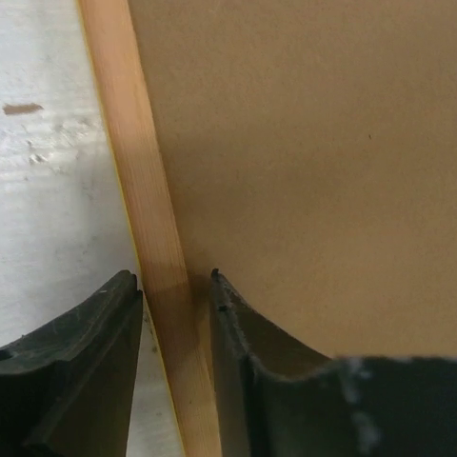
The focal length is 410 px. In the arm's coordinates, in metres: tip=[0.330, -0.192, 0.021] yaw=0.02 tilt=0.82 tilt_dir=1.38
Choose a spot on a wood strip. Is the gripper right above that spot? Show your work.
Wood strip: at (142, 209)
Where the gripper would land: (172, 280)
Error right in the image ≈ -0.011 m
Error up in the image ≈ 0.025 m
Image right, in the arm's axes = (cos(yaw), sin(yaw)) = (cos(0.02), sin(0.02)) = (1.000, 0.020)
Image up, in the arm's axes = (-sin(yaw), cos(yaw)) = (-0.020, 1.000)
Move = error right × image right + error up × image up = -0.011 × (1.000, 0.020) + 0.025 × (-0.020, 1.000) = (-0.011, 0.025) m
New position = tip + move = (0.330, -0.192) + (-0.011, 0.025) = (0.319, -0.167) m
Distance to move = √((-0.011)² + 0.025²) = 0.027 m
Lined up (within 0.02 m)? 0.027 ≥ 0.02, so no
